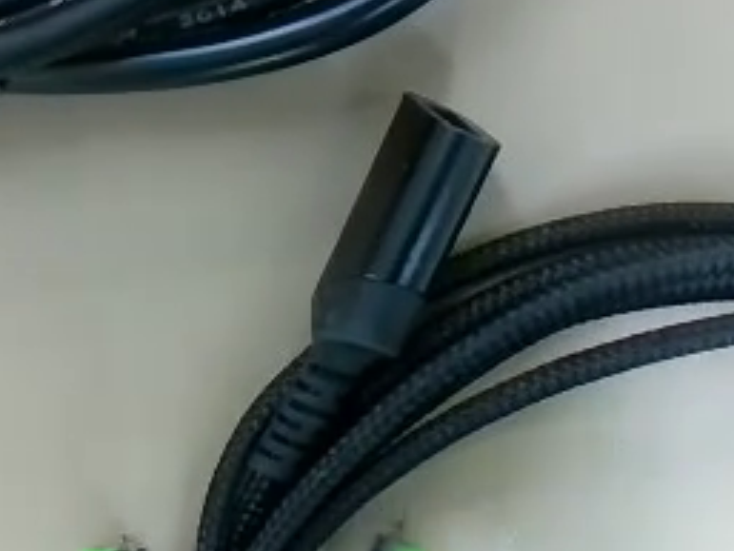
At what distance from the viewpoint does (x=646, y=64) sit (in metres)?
0.138

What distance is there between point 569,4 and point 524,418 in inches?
2.38

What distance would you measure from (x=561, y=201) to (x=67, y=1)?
72 millimetres

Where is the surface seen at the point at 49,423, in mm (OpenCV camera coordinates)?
(-46, 22, 146)

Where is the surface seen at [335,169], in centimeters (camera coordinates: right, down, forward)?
(-0.4, -1.4, 13.9)

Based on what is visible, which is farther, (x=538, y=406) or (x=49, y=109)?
(x=538, y=406)

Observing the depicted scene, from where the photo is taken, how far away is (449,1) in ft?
0.437

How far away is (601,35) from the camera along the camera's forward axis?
5.37 inches

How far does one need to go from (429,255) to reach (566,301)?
0.91 inches

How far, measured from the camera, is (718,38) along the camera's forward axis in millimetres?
138

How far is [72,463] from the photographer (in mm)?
148

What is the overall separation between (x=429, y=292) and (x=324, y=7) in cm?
4.3

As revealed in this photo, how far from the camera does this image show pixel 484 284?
0.139 metres

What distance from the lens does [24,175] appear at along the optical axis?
13.5 centimetres

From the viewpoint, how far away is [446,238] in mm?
126

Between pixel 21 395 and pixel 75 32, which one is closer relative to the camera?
pixel 75 32

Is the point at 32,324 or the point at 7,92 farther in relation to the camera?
the point at 32,324

